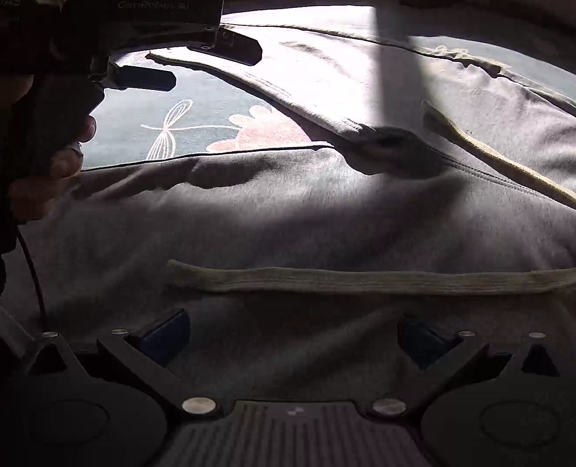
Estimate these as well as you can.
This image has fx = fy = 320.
**Question:** Tell me the distance from the viewpoint to the spot at pixel (457, 363). I need it in millimetres.
**Answer:** 68

**Question:** Tell me the distance from the viewpoint to the spot at pixel (276, 10). I need it in millimetres.
**Answer:** 619

**Question:** Tell me the distance from the viewpoint to the spot at pixel (199, 333). I need it in millimetres.
**Answer:** 173

**Question:** Tell me the distance from the viewpoint to the spot at pixel (286, 279). I need it in millimetres.
**Answer:** 179

**Question:** Tell me the distance from the viewpoint to the spot at pixel (105, 163). I need it in millimetres.
**Answer:** 303

**Question:** Tell me the distance from the viewpoint to the spot at pixel (454, 381). I need it in millimetres.
**Answer:** 64

**Question:** Give the depth of the spot at pixel (315, 43) relative to the camera. I need it in millimetres.
**Answer:** 416

